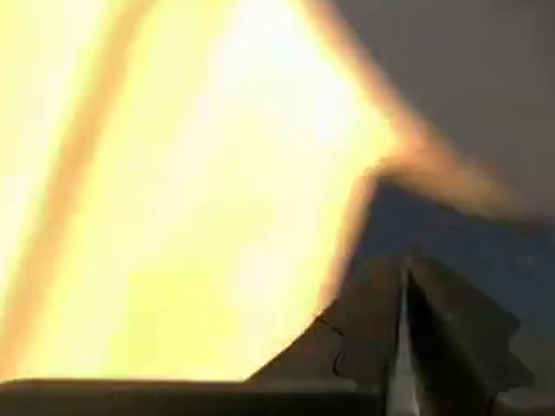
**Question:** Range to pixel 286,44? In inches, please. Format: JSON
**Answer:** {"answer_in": 6.8}

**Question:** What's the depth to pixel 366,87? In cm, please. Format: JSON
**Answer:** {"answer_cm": 16.9}

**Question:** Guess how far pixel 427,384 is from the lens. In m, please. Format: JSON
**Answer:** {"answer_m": 0.082}

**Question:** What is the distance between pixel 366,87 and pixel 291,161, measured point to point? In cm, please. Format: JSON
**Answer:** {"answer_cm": 3.4}

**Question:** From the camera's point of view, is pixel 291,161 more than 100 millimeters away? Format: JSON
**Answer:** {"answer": true}

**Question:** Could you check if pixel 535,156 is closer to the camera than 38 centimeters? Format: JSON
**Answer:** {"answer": true}

